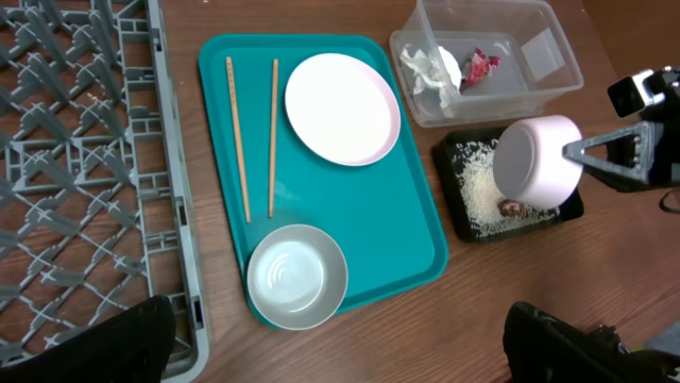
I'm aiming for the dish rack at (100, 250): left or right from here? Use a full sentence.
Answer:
Relative to the end effector, the dish rack at (100, 250) falls on the left.
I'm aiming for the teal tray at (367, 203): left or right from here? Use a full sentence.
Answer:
Relative to the end effector, the teal tray at (367, 203) falls on the right.
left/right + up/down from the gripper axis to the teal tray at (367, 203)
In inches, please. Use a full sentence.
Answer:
Aligning the claw with the teal tray at (367, 203) in the tool frame takes 1.5 inches right and 6.6 inches down.
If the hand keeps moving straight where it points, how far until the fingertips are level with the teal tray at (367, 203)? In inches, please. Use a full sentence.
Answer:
Along the gripper's pointing direction, the teal tray at (367, 203) lies ahead of the fingertips by 15.1 inches.
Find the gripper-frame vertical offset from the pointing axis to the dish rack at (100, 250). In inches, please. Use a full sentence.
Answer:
The gripper's vertical error to the dish rack at (100, 250), expressed in its own frame, is 5.5 inches down.
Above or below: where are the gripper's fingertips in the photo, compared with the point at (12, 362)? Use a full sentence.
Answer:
The gripper's fingertips appear above the point at (12, 362) in the photo.
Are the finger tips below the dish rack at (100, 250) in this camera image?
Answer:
Yes.
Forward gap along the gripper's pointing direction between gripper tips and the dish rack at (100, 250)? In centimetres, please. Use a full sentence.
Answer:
For the fingertips to be even with the dish rack at (100, 250), the arm must advance 22.1 centimetres.
